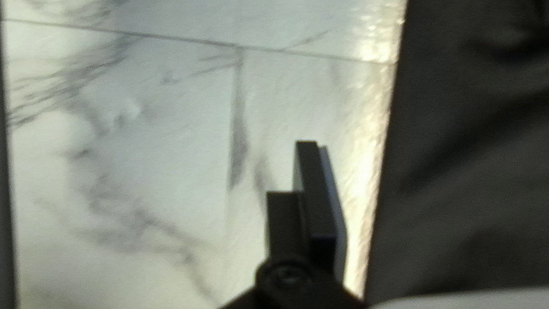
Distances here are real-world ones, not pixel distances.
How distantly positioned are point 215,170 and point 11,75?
0.481 ft

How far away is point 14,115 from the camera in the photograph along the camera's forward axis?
36.0 cm

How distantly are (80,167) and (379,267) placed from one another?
18.8cm

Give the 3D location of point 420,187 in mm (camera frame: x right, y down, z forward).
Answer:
(66, 15, 268)

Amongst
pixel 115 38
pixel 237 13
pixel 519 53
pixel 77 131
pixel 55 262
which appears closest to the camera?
pixel 519 53

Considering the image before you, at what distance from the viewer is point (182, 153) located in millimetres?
323

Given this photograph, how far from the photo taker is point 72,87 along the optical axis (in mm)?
340

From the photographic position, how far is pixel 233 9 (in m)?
0.294

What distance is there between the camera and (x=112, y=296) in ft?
1.195

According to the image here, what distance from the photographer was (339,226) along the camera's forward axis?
0.112 metres

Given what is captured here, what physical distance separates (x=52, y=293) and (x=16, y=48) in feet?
0.531

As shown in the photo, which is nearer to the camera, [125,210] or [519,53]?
[519,53]

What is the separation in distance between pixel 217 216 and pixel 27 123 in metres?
0.138

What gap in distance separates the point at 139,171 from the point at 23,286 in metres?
0.136

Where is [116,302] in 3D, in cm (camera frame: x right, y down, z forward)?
(-10.1, 9.5, 36.5)

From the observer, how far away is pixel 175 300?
34.7 cm

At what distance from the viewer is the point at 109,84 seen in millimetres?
330

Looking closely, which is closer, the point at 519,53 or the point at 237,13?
the point at 519,53

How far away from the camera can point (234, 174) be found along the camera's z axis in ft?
1.031

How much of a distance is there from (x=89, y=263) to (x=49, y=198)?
49mm

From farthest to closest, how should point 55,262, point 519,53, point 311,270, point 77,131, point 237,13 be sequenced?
1. point 55,262
2. point 77,131
3. point 237,13
4. point 519,53
5. point 311,270

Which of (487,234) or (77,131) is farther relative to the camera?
(77,131)

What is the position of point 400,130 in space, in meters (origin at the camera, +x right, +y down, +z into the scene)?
(0.057, -0.011, 0.268)
